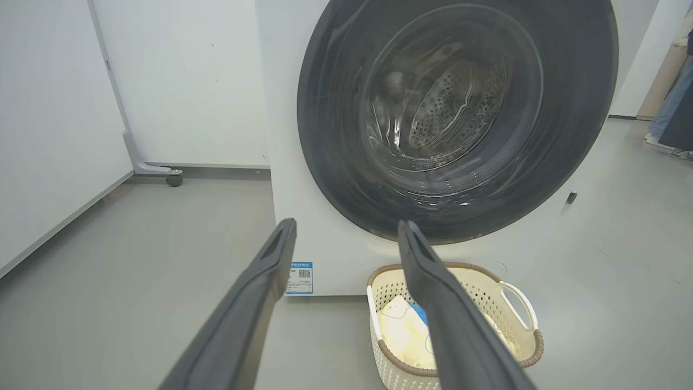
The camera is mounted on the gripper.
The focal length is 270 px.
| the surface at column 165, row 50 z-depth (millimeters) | 904 |
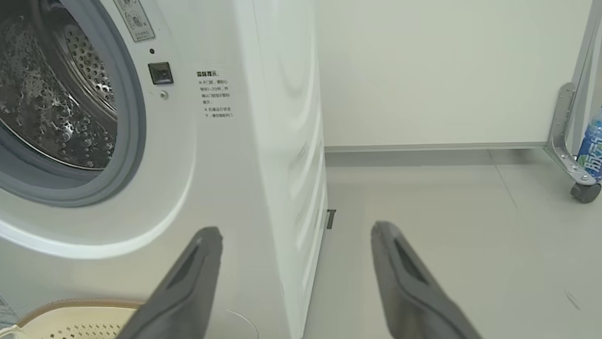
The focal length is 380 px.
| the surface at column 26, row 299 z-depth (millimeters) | 617 |
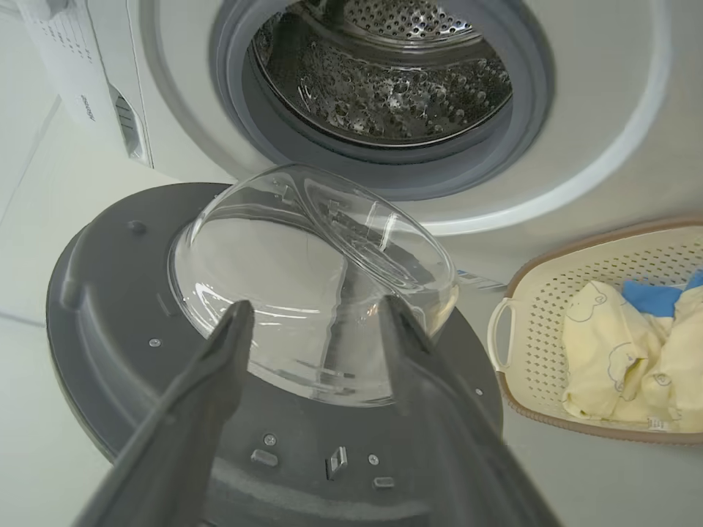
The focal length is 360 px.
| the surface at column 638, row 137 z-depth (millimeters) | 318 |
